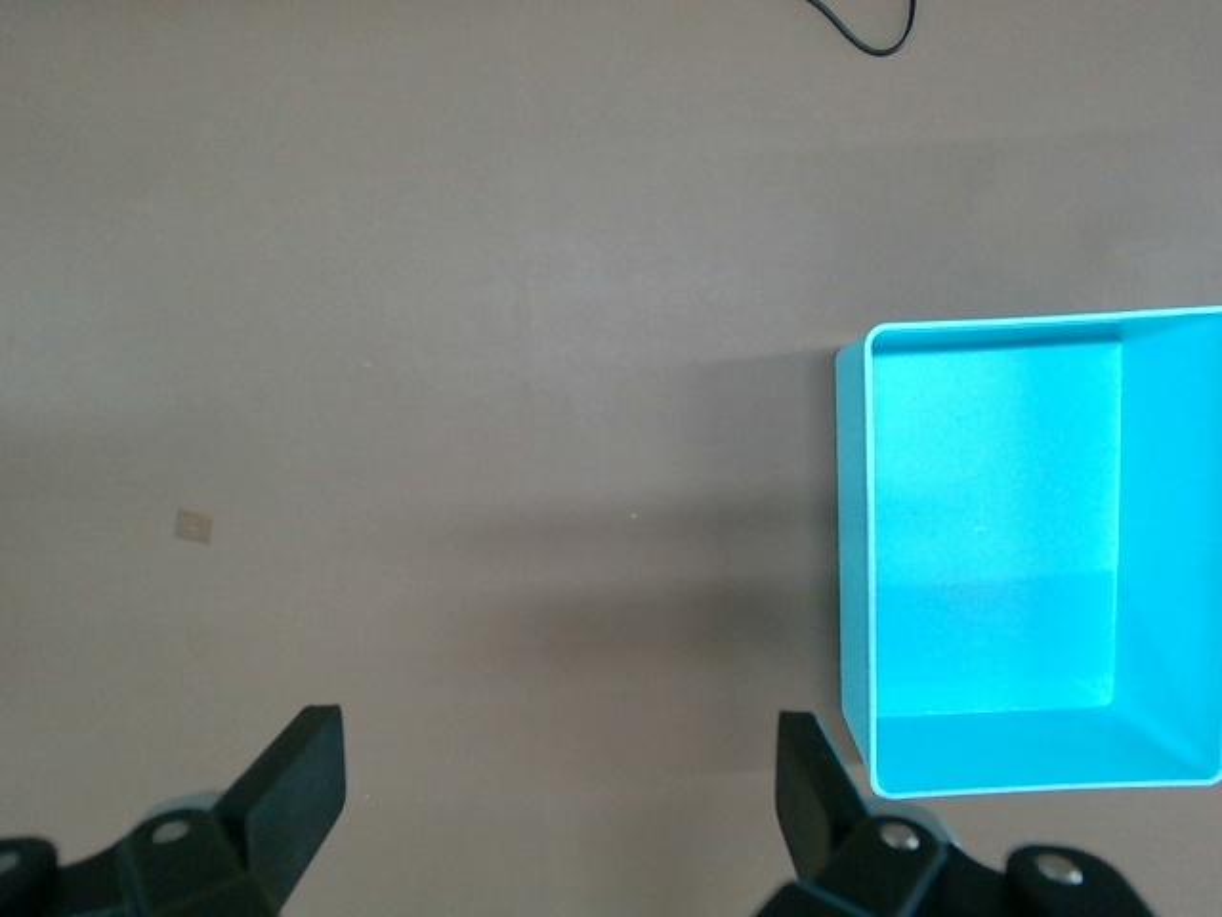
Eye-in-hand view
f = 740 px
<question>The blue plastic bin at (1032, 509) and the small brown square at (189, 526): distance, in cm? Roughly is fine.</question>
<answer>67 cm.</answer>
